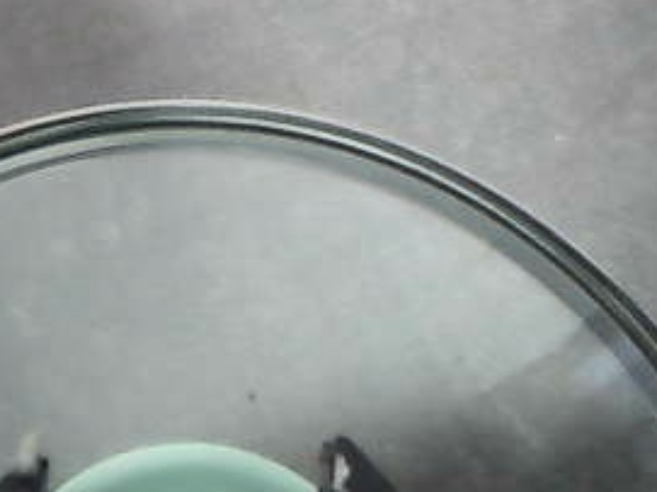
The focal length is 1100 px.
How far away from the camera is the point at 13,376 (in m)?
0.372

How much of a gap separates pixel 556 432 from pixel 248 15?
0.641 feet

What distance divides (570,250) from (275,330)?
0.235 meters

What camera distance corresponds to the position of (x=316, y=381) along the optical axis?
0.390 meters

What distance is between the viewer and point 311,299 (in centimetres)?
39.7

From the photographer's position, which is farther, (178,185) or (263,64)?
(263,64)

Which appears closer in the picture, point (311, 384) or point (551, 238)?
point (551, 238)

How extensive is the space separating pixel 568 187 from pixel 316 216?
0.097 metres

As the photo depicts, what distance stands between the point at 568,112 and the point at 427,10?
0.068 m

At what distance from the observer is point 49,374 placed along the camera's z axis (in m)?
0.375

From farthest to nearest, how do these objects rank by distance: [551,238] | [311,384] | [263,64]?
[263,64] → [311,384] → [551,238]

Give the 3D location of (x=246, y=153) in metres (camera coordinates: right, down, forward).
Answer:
(-0.012, -0.014, 0.167)

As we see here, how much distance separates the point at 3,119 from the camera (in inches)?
16.04

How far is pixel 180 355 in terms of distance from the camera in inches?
15.13

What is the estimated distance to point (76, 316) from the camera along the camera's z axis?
0.382m

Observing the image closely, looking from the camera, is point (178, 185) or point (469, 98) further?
point (469, 98)

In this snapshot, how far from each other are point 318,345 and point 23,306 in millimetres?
106

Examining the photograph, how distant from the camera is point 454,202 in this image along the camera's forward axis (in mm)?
164

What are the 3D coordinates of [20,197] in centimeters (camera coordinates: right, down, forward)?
(-11.0, -1.7, 38.6)

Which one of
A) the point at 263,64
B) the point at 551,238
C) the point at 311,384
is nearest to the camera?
the point at 551,238

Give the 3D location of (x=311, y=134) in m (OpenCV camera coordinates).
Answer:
(-0.003, -0.017, 0.165)

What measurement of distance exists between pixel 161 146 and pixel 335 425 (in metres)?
0.235

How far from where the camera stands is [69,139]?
6.34 inches
